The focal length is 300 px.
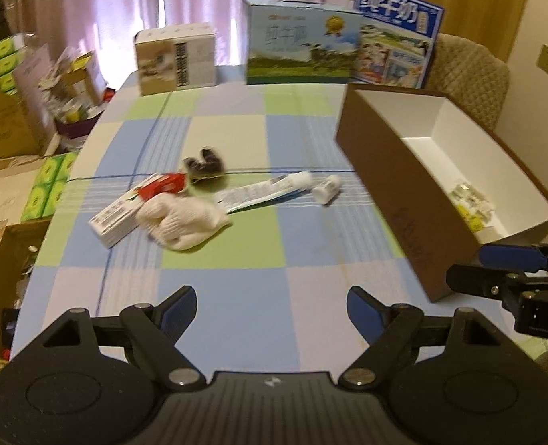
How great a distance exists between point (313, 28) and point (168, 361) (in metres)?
0.70

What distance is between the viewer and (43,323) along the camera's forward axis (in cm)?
25.6

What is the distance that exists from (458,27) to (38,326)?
3.903 ft

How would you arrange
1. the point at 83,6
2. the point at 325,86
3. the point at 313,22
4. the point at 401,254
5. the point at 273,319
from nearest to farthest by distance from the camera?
the point at 273,319
the point at 401,254
the point at 313,22
the point at 325,86
the point at 83,6

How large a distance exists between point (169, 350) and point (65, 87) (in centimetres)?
123.9

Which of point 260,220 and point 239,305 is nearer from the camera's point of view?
point 239,305

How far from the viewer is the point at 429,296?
12.64 inches

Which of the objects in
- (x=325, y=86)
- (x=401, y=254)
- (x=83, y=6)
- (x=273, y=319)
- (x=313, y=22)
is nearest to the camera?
(x=273, y=319)

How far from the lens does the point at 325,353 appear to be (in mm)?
279

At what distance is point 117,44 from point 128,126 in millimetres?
1199

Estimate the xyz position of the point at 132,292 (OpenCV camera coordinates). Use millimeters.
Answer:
(-159, 79, 303)

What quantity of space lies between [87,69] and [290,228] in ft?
3.33

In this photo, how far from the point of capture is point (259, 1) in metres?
0.54

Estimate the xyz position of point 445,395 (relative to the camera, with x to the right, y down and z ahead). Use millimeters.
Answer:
(37, 37, 48)

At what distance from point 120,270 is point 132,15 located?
4.926 ft

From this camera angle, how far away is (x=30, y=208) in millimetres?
580

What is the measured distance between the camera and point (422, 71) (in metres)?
0.63

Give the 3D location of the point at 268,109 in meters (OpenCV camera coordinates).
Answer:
(-0.012, -0.229, 0.579)

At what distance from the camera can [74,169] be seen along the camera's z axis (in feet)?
1.40

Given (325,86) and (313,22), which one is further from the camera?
(325,86)

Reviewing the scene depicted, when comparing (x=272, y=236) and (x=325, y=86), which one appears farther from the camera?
(x=325, y=86)

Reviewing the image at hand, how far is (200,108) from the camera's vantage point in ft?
1.86

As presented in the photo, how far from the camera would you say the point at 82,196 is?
391 millimetres
